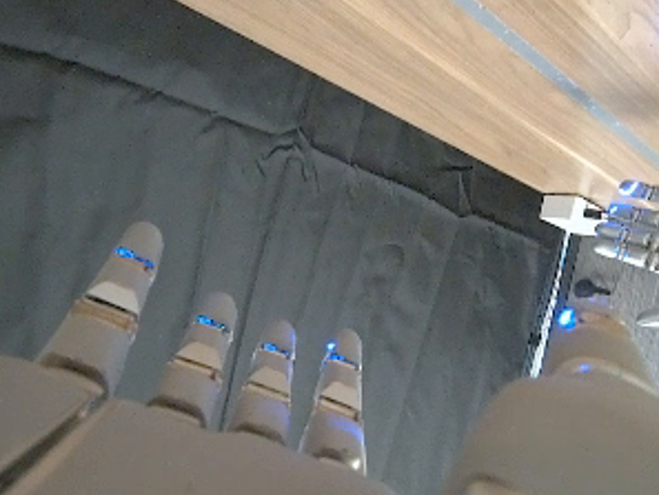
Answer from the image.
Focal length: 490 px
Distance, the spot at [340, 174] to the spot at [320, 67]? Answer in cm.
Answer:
20.9 cm
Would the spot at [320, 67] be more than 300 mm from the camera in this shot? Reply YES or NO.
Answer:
YES
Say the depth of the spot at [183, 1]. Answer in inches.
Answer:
21.6 in
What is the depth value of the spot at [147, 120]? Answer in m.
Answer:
0.643 m
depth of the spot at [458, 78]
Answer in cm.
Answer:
57.4 cm
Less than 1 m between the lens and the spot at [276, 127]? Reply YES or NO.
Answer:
YES
